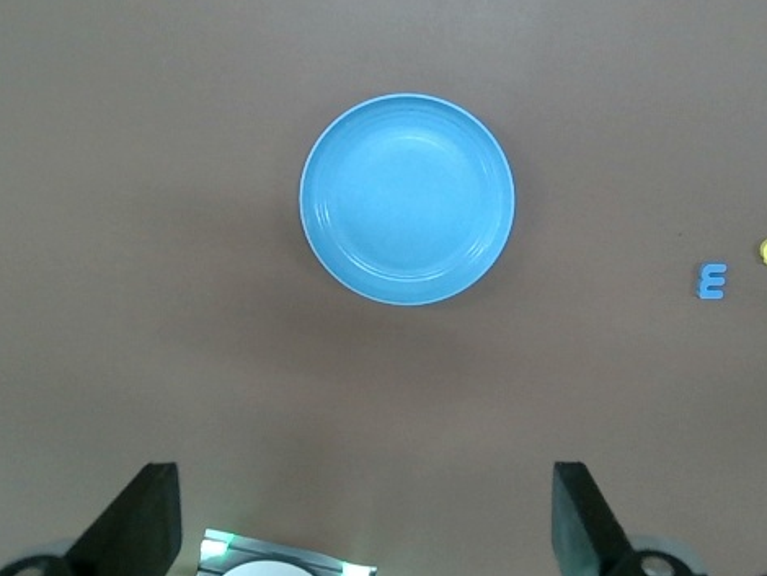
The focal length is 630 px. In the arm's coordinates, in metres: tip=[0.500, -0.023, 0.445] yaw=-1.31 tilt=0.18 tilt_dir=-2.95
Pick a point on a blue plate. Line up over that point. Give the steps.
Blue plate: pixel (408, 193)
Spot straight below the gripper: (402, 178)
Offset right in the picture ~ 0.006 m
Offset up in the picture ~ -0.014 m
Picture right, in the arm's axes = (cos(yaw), sin(yaw)) = (cos(-1.31), sin(-1.31)) = (0.258, -0.966)
Picture up, in the arm's axes = (-sin(yaw), cos(yaw)) = (0.966, 0.258)
Move = offset right * picture right + offset up * picture up = 0.006 * (0.258, -0.966) + (-0.014) * (0.966, 0.258) = (-0.012, -0.009) m
Target = tip + move = (0.500, -0.023) + (-0.012, -0.009) = (0.488, -0.032) m
Distance to move = sqrt((-0.012)**2 + (-0.009)**2) = 0.015 m
Already lined up (within 0.02 m)? 0.015 < 0.02, so yes
